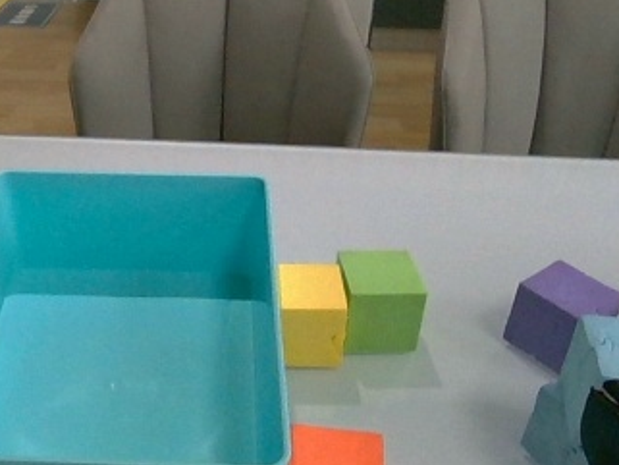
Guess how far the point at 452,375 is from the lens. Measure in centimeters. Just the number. 62.2
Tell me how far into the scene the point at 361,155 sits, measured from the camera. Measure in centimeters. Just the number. 95.9
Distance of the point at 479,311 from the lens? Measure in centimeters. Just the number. 69.9
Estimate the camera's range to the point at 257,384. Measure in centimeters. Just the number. 57.1
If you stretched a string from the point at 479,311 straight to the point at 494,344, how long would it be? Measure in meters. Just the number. 0.045
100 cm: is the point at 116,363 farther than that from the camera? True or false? false
